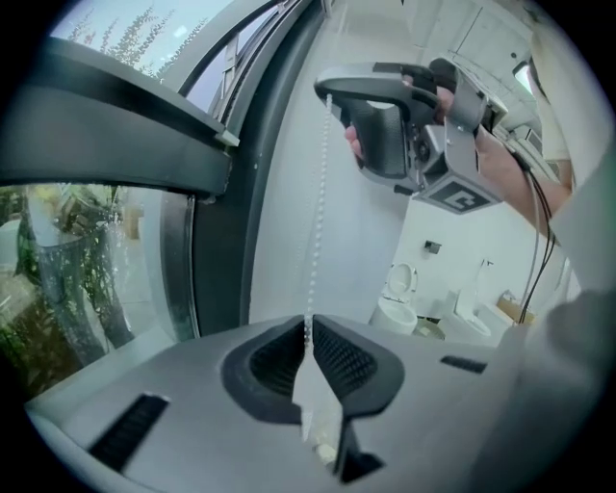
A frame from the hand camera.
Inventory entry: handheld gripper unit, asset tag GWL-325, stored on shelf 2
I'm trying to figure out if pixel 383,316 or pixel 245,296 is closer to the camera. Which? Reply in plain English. Pretty sure it's pixel 245,296.
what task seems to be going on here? Pulling or handling a beaded cord, probably for a blind
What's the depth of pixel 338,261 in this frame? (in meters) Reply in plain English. Estimated at 0.231 m.
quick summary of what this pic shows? A fisheye wrist view of gripper jaws at a beaded cord beside a dark-framed window, with a hand holding another gripper device and white toilets in the background.
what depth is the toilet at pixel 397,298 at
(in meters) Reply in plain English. Roughly 1.392 m from the viewpoint.
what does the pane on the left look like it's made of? It looks like glass.
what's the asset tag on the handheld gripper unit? GWL-325
